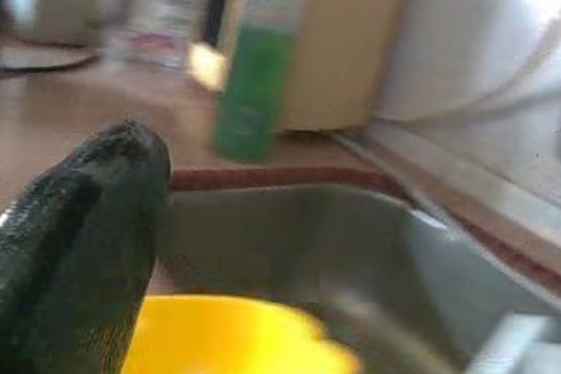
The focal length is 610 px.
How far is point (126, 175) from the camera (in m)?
0.082
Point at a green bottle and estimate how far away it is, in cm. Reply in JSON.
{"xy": [250, 102], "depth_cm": 58.5}
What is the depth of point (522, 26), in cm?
64.2
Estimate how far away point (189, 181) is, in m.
0.539
